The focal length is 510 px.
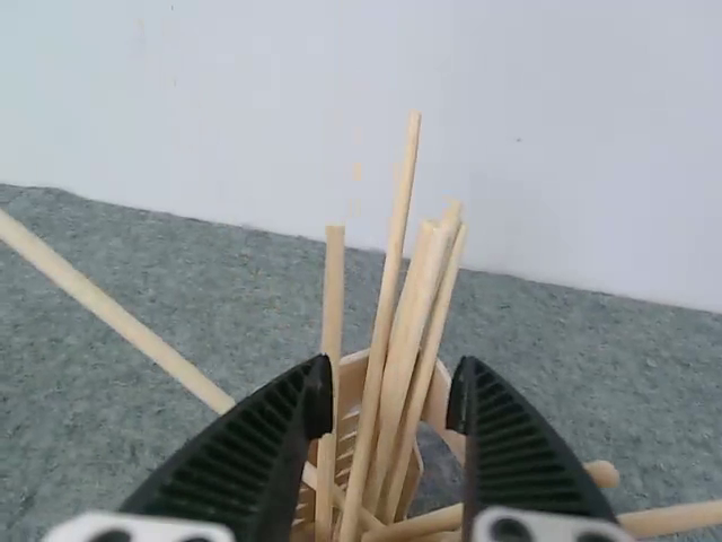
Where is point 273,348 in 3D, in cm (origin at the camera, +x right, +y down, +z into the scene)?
(-7.2, 5.6, 37.3)

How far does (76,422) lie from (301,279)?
18.8 centimetres

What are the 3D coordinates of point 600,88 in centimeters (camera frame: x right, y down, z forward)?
(15.7, -12.6, 35.1)

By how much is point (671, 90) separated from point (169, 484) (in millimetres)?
387

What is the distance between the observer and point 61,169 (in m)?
0.46

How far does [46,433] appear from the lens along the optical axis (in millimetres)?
310

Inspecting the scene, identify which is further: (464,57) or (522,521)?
(464,57)

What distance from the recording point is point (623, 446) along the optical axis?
34.7 cm

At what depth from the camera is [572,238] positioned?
1.433ft

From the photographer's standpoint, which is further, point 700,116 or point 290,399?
point 700,116

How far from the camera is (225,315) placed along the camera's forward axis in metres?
0.39

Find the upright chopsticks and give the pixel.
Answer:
[396,329]

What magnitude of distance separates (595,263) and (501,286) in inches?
3.37

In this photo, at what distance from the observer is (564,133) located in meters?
0.38

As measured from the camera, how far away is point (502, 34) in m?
0.34

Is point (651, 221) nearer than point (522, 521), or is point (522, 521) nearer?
point (522, 521)

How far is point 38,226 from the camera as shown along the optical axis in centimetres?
43.9

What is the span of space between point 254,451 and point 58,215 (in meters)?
0.45
